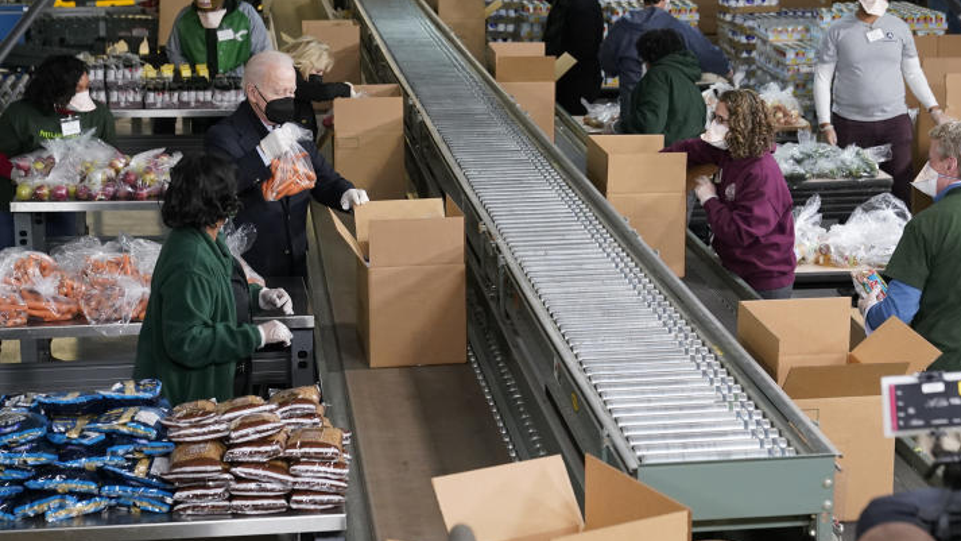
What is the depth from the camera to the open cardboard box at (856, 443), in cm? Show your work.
Opposite edges: (847, 362), (846, 522)
Physical span across the view: about 35.0 cm
Apparent span = sqrt((847 - 846)^2 + (522 - 362)^2) = 160 px
Focal length: about 1480 px
Distance = focal length * physical span / apparent span = 1480 * 35.0 / 160 = 323.8 cm
